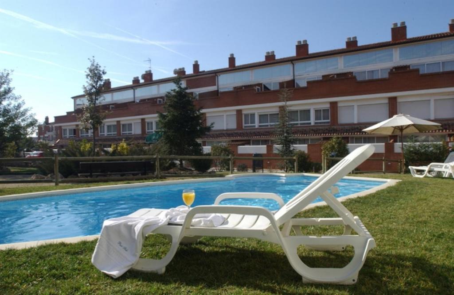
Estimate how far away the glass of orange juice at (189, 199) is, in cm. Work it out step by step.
Opposite edges: (188, 189), (188, 208)
Real size ≈ 20.6 cm
Apparent size = 208 - 189 = 19 px
Focal length ≈ 340 px
Distance from the camera = focal length × real size / apparent size = 340 × 20.6 / 19 = 368.6 cm
